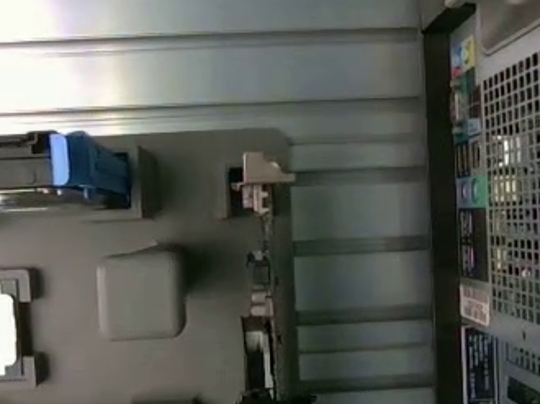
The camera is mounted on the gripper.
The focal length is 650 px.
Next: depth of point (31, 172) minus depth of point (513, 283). Close to -86 millimeters.
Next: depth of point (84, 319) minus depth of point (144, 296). Close to 135 millimeters.
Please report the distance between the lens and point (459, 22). Estimated at 341 millimeters.
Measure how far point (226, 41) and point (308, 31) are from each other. 46 millimeters or so.
